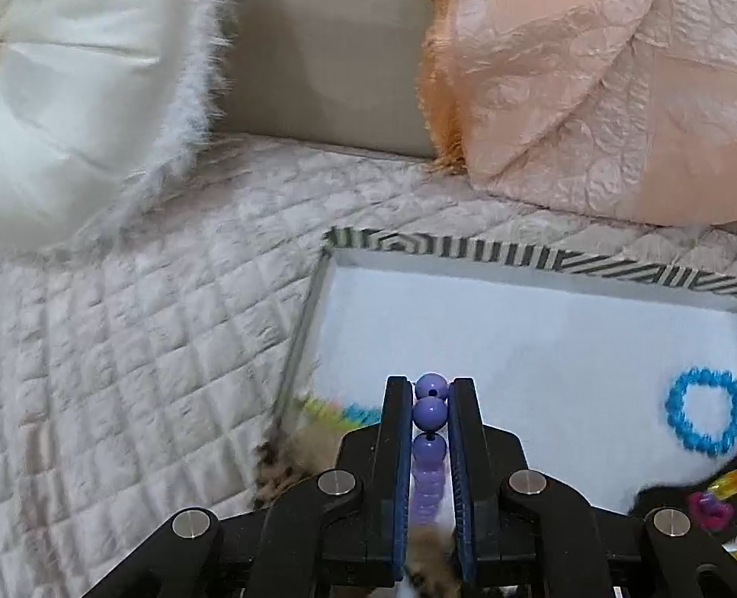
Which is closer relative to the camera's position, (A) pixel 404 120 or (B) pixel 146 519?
(B) pixel 146 519

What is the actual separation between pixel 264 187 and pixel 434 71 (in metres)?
0.176

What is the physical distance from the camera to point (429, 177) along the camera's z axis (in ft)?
1.255

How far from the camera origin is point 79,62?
0.245 m

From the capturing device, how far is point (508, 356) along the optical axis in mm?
270

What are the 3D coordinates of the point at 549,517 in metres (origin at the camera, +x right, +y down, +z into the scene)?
(0.028, 0.036, 0.067)

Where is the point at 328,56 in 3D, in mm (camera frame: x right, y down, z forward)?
(-38, -204, 362)

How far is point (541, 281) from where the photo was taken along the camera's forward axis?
0.291 m

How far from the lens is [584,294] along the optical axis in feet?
0.952

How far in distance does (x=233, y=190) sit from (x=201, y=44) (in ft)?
0.433

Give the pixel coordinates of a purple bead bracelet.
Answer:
(430, 412)

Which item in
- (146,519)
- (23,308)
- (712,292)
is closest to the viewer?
(146,519)

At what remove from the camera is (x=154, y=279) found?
0.328m

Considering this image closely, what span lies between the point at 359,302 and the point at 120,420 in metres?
0.175

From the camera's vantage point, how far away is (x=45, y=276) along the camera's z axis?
338 millimetres

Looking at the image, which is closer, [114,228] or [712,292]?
[712,292]

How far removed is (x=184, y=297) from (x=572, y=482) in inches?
10.88

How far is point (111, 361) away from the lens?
11.47 inches
